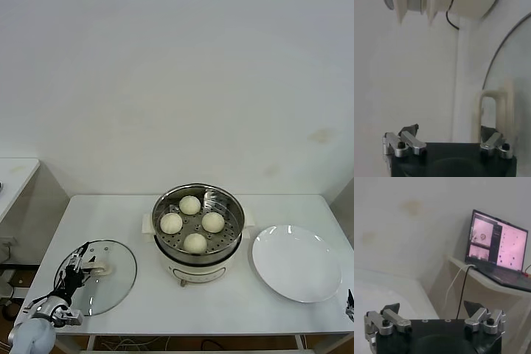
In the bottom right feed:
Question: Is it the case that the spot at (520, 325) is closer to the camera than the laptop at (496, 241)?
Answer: No.

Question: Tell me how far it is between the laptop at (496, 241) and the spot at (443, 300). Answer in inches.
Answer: The distance is about 16.3 in.

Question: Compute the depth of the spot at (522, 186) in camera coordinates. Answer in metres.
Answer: Approximately 0.872 m.

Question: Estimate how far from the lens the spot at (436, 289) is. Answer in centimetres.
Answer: It's about 85.4 cm away.

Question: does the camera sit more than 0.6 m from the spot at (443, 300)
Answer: Yes.

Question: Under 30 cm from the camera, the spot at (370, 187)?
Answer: No.

